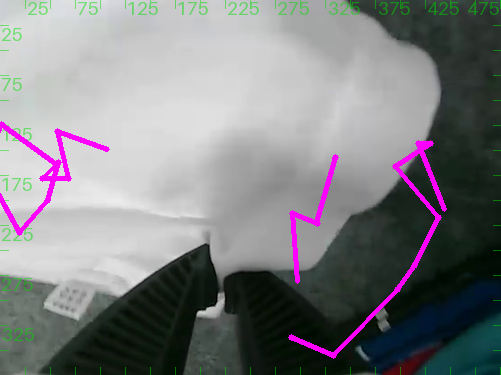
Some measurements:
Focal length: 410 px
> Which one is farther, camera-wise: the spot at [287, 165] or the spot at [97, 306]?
The spot at [97, 306]
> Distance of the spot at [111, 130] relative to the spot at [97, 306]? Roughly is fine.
86 mm
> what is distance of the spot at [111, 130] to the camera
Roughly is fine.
123 mm
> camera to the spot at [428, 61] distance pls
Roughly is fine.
111 mm
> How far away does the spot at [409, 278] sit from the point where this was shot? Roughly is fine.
150 mm
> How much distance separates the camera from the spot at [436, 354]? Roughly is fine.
125 mm
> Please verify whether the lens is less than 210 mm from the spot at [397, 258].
Yes
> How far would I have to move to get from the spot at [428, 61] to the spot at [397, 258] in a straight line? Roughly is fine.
68 mm
